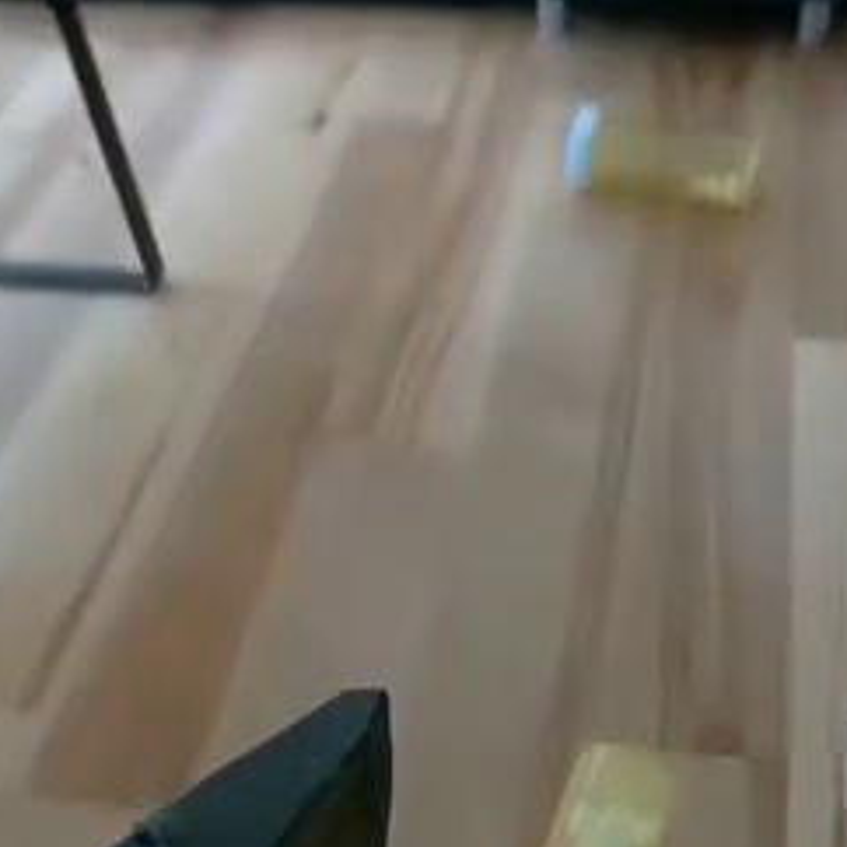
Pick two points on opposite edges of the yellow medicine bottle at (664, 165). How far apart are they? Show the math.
Real span: about 6.5 cm
Opposite edges: (568, 143), (756, 186)
Apparent span = sqrt((756 - 568)^2 + (186 - 143)^2) = 193 px
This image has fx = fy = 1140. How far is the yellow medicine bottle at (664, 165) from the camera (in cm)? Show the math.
Distance = focal length * real span / apparent span = 1140 * 6.5 / 193 = 38.4 cm
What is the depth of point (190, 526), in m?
0.301
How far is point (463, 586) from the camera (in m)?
0.284
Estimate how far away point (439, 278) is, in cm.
36.5
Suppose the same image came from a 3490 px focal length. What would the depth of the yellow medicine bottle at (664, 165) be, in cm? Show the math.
Distance = focal length * real span / apparent span = 3490 * 6.5 / 193 = 117.5 cm
